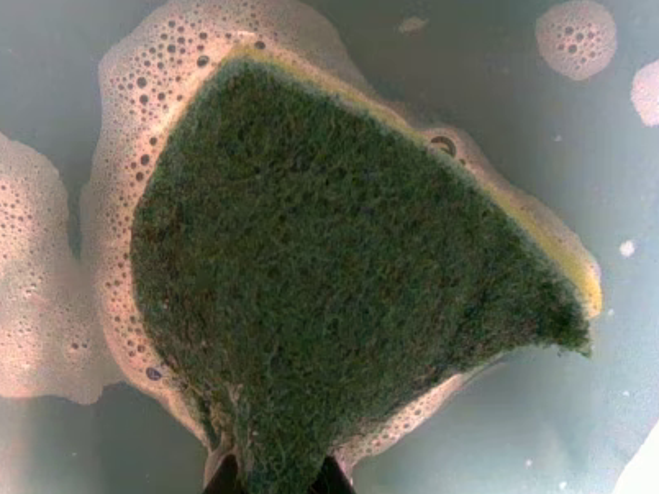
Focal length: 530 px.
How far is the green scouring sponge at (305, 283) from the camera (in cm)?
8.4
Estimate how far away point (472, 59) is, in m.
0.08
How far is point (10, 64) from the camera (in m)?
0.08
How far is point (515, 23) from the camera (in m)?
0.08
